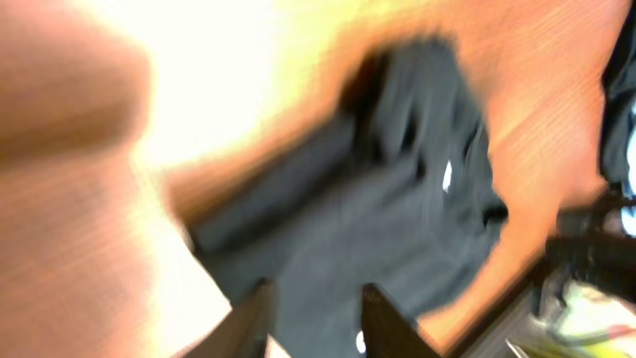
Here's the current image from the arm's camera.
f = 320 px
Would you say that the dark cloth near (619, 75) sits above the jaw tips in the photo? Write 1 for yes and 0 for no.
1.
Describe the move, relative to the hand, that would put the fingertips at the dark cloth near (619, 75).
Head 313 mm to the right, 24 mm up and 277 mm forward.
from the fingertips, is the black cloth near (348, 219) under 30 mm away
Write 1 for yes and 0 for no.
0
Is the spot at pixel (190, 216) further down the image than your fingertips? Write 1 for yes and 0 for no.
0.
